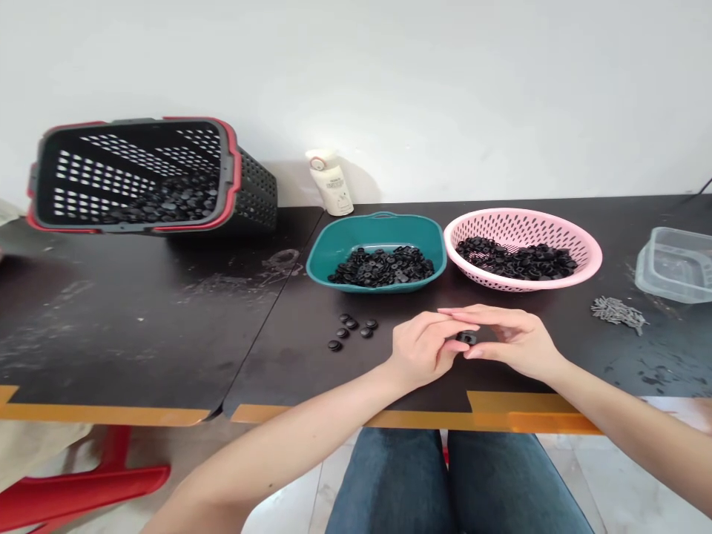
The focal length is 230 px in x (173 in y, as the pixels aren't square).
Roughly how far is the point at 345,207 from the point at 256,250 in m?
0.240

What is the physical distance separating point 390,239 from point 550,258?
290 millimetres

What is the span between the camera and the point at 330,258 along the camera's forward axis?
43.7cm

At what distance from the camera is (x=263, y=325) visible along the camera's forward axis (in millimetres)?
411

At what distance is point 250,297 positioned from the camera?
18.22 inches

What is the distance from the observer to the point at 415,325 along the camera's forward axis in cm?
21.1

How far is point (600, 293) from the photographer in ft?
1.038

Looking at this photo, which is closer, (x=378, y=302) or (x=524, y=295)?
(x=524, y=295)

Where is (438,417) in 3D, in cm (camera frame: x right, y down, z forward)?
(9.5, 23.0, 25.6)

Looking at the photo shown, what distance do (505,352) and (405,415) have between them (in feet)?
0.552

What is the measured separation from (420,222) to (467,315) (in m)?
0.279

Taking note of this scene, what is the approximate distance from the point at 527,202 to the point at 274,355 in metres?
0.649

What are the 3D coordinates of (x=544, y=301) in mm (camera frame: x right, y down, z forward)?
(306, 75, 333)

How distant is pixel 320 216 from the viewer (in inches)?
24.90

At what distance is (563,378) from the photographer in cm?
19.1

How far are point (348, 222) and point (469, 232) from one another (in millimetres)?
240

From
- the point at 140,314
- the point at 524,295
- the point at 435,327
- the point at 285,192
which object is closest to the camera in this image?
the point at 435,327

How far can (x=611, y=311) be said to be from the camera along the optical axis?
289mm

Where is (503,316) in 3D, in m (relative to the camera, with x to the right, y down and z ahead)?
(0.136, 0.061, 0.195)

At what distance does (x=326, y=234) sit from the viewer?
43.2 centimetres

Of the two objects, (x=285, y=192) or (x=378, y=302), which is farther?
(x=285, y=192)

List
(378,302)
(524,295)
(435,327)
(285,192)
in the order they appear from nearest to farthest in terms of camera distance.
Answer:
1. (435,327)
2. (524,295)
3. (378,302)
4. (285,192)
